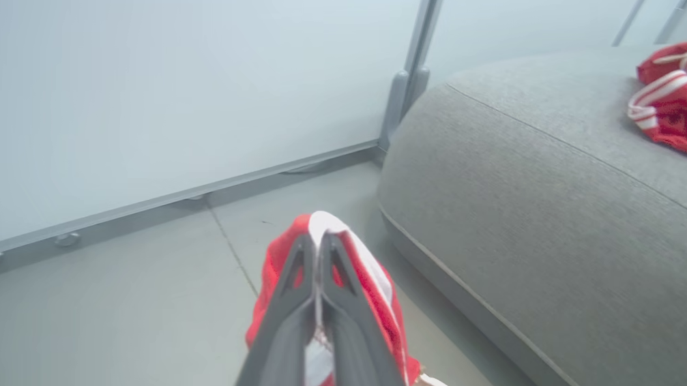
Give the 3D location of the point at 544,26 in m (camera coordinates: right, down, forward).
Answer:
(0.578, -0.479, 0.990)

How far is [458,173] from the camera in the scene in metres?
0.423

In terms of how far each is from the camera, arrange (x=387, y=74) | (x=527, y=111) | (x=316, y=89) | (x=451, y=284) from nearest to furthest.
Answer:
(x=527, y=111), (x=451, y=284), (x=316, y=89), (x=387, y=74)

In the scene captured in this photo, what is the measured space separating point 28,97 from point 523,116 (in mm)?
585

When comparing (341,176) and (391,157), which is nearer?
(391,157)

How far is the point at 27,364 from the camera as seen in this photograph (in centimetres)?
39.9

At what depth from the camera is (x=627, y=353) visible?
31.5cm

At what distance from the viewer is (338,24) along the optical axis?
592 mm

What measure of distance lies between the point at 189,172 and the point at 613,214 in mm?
591

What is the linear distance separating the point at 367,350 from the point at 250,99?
56.9 cm

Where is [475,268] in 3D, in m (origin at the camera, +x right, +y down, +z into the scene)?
(0.166, 0.096, 0.435)

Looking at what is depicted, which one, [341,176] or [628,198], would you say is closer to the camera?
[628,198]

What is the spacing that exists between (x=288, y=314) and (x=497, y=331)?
1.490 ft

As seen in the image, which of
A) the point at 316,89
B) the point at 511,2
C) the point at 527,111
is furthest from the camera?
the point at 511,2

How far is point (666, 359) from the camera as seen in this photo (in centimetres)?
29.1

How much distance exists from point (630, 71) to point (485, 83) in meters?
0.209

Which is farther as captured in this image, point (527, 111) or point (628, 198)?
point (527, 111)

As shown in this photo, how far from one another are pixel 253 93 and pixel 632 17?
146.1 cm

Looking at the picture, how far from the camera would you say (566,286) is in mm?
348

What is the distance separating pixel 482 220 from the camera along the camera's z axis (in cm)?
40.8

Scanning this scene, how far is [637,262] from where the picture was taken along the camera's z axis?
298 mm

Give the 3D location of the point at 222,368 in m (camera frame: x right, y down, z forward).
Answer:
(-0.162, 0.236, 0.436)

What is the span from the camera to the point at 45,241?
21.80 inches
